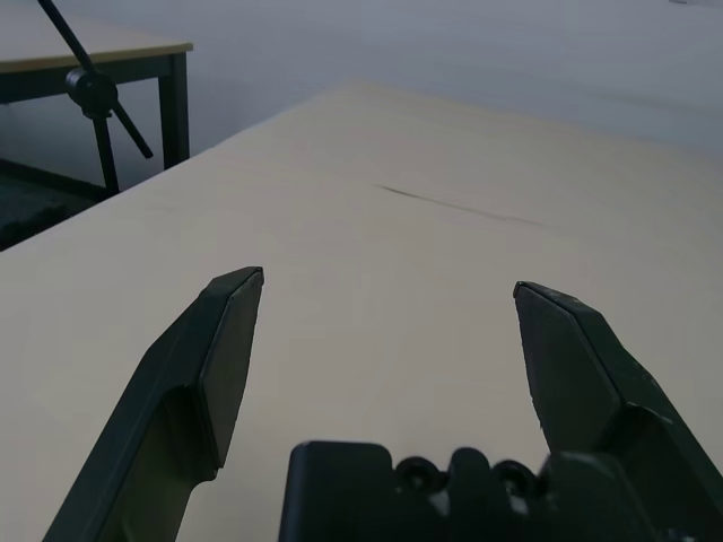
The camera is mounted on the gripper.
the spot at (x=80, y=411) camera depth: 183 mm
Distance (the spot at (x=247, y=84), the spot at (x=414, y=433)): 1442 mm
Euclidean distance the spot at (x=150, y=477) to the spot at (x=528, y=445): 168 mm
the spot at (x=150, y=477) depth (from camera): 68 mm
